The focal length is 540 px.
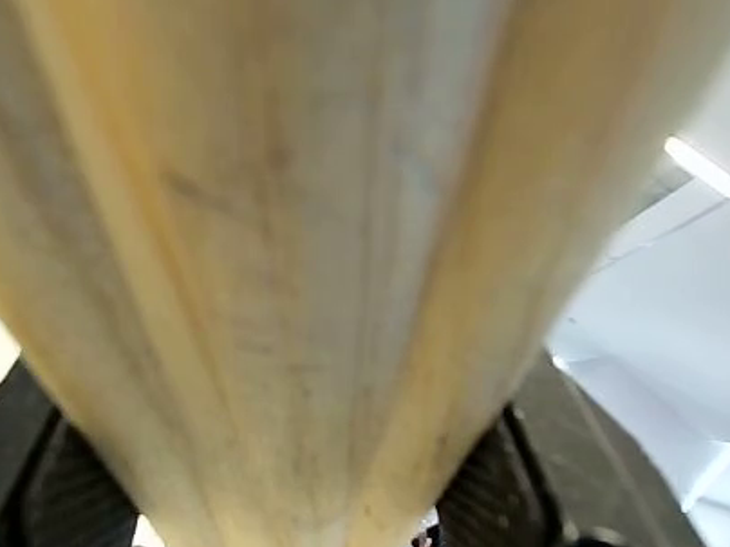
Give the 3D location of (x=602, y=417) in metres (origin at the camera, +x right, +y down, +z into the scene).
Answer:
(0.027, 0.016, 0.066)

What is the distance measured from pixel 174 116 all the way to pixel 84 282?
1.9cm

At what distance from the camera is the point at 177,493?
6.9 cm

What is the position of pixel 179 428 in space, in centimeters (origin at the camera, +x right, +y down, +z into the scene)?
(-2.1, 1.7, 5.9)

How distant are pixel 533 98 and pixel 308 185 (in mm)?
17

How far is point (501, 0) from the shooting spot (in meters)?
0.04

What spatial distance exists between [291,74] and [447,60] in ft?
0.03

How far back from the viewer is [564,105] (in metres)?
0.04

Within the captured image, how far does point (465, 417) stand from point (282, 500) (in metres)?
0.03

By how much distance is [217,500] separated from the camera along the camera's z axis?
70 millimetres

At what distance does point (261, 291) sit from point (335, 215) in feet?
0.03

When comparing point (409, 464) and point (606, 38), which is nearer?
point (606, 38)

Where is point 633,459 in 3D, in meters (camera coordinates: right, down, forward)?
(0.028, 0.020, 0.062)

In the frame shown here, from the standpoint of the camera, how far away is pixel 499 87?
3.9 cm

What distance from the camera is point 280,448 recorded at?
0.06 meters

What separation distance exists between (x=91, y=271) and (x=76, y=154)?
0.036ft

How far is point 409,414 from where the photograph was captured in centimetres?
6.1

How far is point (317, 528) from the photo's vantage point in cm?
7.7

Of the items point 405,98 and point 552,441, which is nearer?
point 405,98

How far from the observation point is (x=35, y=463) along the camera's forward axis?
56 mm
